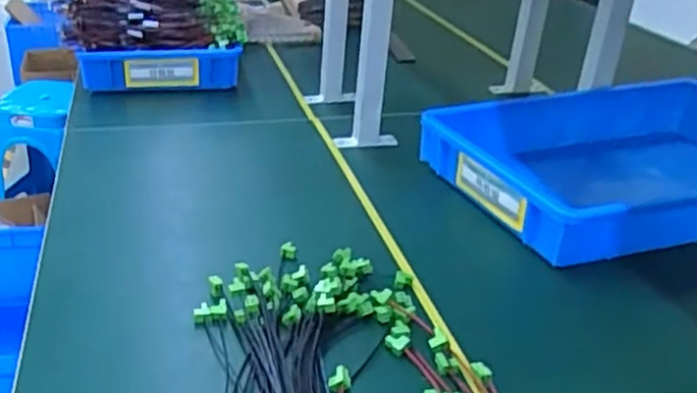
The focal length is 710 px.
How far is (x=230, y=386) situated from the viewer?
591mm

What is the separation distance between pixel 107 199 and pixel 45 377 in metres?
0.300

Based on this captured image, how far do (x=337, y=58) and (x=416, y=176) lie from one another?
1.068 ft

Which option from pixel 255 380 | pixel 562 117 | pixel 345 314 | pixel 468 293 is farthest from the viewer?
pixel 562 117

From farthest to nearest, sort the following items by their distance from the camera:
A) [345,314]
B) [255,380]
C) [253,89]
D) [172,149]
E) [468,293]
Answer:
[253,89], [172,149], [468,293], [345,314], [255,380]

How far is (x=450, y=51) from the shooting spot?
4.889ft

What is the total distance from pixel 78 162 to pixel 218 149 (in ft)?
0.656

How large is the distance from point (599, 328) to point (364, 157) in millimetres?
442

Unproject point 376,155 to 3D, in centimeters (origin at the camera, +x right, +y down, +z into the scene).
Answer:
(3.2, -5.8, 105.9)

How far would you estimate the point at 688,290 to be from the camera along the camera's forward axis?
0.808 meters

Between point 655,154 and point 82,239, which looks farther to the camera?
point 655,154

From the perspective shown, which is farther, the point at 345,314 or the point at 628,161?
the point at 628,161

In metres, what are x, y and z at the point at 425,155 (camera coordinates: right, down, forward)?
(0.093, -0.053, 0.981)

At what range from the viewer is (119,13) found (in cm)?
115.6

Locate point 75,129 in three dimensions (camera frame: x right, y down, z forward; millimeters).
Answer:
(-398, -100, 978)

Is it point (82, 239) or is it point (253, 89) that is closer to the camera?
point (82, 239)

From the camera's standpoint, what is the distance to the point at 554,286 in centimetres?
78.5

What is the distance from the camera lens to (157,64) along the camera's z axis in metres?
1.165

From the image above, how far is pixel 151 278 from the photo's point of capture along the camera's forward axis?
27.67 inches

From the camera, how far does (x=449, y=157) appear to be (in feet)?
3.056

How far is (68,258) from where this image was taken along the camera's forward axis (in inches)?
28.04

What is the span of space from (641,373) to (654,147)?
0.528 meters

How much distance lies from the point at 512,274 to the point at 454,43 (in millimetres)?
787
